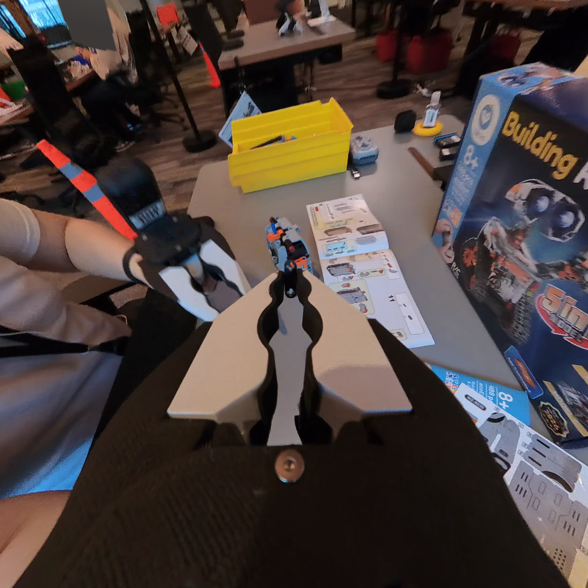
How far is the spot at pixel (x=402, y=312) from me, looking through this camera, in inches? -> approx. 14.1in
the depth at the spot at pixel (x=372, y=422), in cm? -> approx. 6.2cm
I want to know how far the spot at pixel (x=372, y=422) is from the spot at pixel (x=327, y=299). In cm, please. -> approx. 5.4cm
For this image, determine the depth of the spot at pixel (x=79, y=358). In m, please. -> approx. 0.350m
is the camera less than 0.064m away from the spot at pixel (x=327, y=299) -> no
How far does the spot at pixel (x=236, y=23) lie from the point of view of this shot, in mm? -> approx. 2387mm
